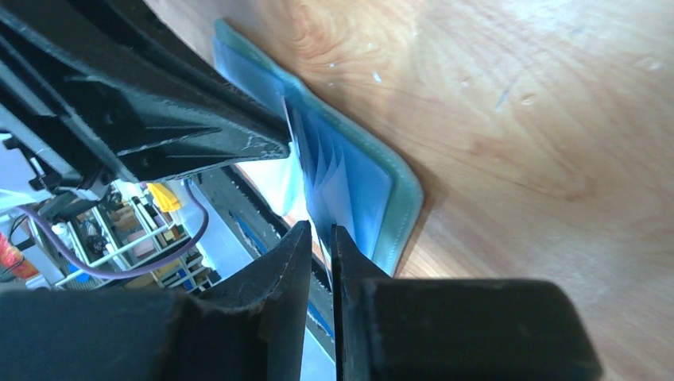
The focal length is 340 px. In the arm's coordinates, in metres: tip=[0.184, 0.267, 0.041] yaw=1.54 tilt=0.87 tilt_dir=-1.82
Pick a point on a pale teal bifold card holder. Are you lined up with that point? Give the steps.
Pale teal bifold card holder: at (363, 194)
Spot straight below the gripper: (353, 208)
Gap right in the image ~ 0.005 m
Gap up in the image ~ 0.012 m
Image right, in the arm's axes = (cos(yaw), sin(yaw)) = (cos(1.54), sin(1.54)) = (0.031, 1.000)
Image up, in the arm's axes = (-sin(yaw), cos(yaw)) = (-1.000, 0.031)
Move = gap right * image right + gap up * image up = 0.005 * (0.031, 1.000) + 0.012 * (-1.000, 0.031) = (-0.012, 0.005) m
New position = tip + move = (0.184, 0.267) + (-0.012, 0.005) = (0.172, 0.272) m
Length of the move = sqrt((-0.012)**2 + 0.005**2) = 0.013 m
Lined up (within 0.02 m)? 0.013 < 0.02, so yes
